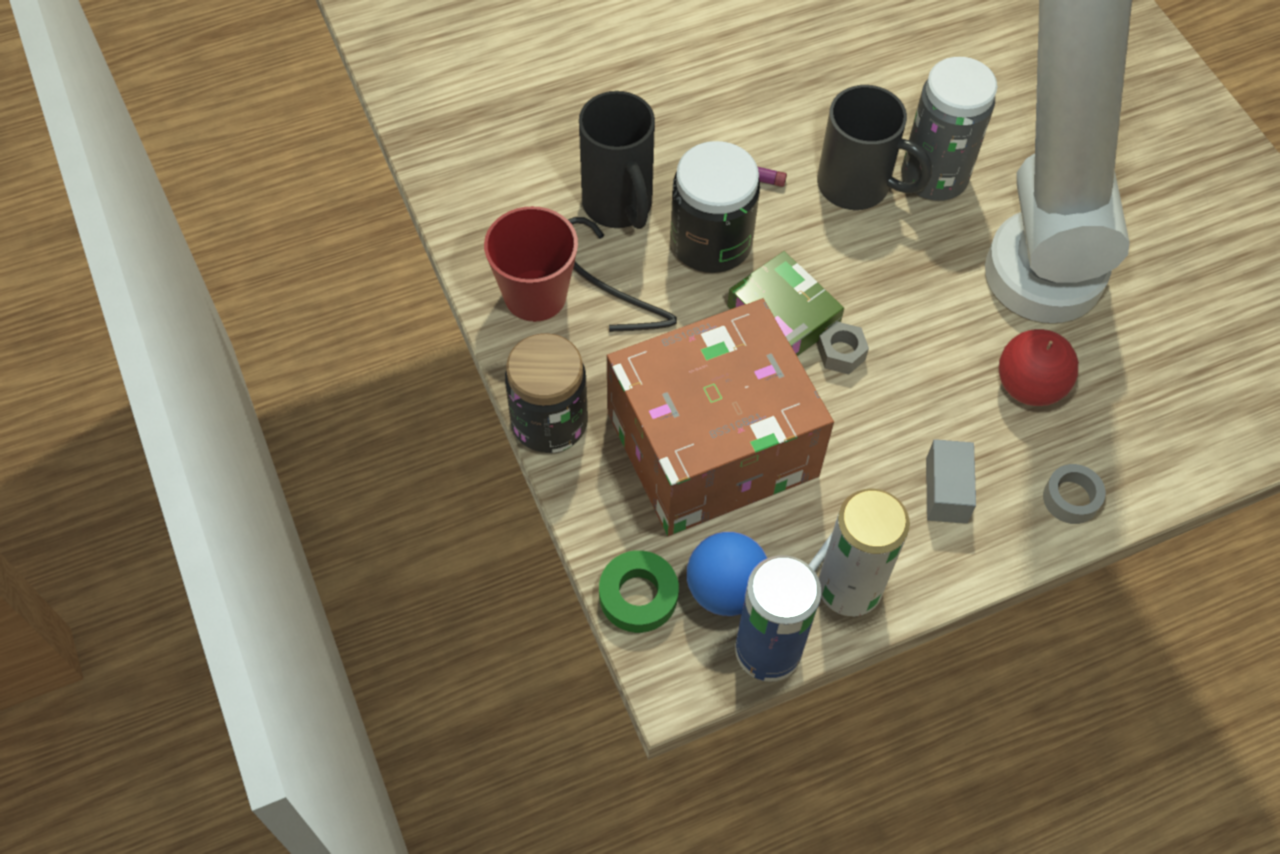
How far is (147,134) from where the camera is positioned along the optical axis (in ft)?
8.154

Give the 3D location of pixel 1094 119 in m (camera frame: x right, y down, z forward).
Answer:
(0.346, -0.234, 1.089)

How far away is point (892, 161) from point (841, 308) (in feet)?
0.509

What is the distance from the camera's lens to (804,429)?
3.708ft

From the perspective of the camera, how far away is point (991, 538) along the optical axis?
1.194 meters

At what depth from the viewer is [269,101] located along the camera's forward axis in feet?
8.283

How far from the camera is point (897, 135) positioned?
1.279m

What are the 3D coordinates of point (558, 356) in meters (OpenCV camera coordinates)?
(-0.066, -0.057, 1.162)

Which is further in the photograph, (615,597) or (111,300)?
(615,597)

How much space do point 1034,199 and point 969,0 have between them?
0.367m

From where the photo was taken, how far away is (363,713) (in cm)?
199.1

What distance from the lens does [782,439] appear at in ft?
3.693

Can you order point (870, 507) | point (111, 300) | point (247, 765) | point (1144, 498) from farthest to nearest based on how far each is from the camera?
point (1144, 498) > point (870, 507) > point (111, 300) > point (247, 765)

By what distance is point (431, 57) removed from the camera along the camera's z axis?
144.5cm

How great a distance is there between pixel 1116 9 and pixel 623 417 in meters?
0.486

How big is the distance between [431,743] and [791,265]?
0.992 metres

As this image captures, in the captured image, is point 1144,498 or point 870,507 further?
point 1144,498
